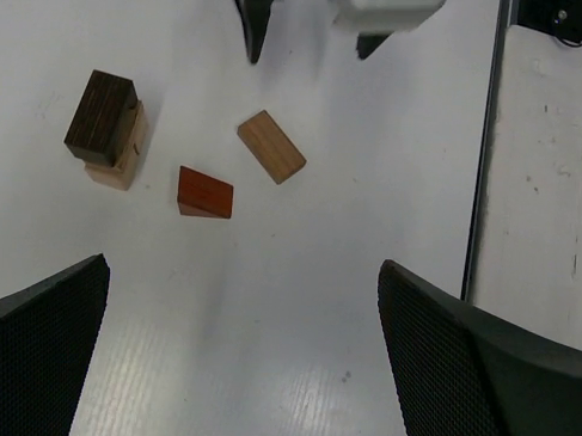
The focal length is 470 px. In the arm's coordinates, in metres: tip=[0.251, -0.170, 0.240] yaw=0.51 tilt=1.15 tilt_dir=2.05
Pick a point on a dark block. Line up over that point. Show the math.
Dark block: at (102, 115)
Spot straight below the gripper: (229, 313)
Offset right in the image ≈ -0.095 m
Offset up in the image ≈ 0.129 m
Image right, in the arm's axes = (cos(yaw), sin(yaw)) = (cos(0.51), sin(0.51)) = (0.873, 0.488)
Image up, in the arm's axes = (-sin(yaw), cos(yaw)) = (-0.488, 0.873)
Move = offset right · image right + offset up · image up = -0.095 · (0.873, 0.488) + 0.129 · (-0.488, 0.873) = (-0.146, 0.066) m
Target = tip + move = (0.251, -0.170) + (-0.146, 0.066) = (0.105, -0.104) m
Distance to move = √((-0.146)² + 0.066²) = 0.160 m
Lined up before moving (within 0.02 m)? 0.160 ≥ 0.02, so no
